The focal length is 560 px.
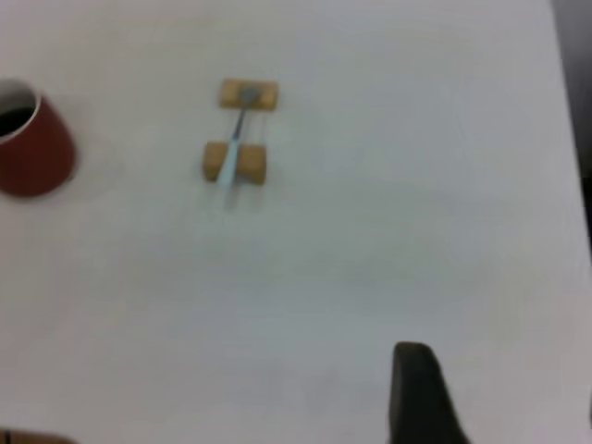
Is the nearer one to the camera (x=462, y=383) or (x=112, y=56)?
(x=462, y=383)

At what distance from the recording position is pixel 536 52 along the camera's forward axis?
0.647m

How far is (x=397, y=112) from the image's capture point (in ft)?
1.993

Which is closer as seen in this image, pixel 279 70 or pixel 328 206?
pixel 328 206

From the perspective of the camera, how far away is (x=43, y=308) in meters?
0.507

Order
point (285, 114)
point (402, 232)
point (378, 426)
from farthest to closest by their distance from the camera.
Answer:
1. point (285, 114)
2. point (402, 232)
3. point (378, 426)

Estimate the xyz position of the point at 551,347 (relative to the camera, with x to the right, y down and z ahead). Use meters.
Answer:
(0.220, 0.102, 0.481)

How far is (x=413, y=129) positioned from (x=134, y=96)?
306mm

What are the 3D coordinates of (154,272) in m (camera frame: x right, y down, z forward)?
(-0.127, 0.042, 0.522)

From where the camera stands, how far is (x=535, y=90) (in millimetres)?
618

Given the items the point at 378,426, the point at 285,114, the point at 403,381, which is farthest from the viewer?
the point at 285,114

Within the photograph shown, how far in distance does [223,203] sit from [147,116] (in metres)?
0.143

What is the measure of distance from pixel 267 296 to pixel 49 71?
1.233ft

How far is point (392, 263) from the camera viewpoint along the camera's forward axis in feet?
1.710

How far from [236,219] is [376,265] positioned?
142 millimetres

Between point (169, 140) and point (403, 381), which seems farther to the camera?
point (169, 140)

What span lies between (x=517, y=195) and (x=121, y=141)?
40.6 cm

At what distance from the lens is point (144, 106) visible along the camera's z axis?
61.8 centimetres

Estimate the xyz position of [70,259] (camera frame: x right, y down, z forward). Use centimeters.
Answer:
(-20.6, 3.0, 53.0)

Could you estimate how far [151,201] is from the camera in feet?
1.837

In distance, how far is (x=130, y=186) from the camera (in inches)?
22.39

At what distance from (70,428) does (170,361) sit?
92 mm

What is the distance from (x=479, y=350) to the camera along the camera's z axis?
1.576 ft
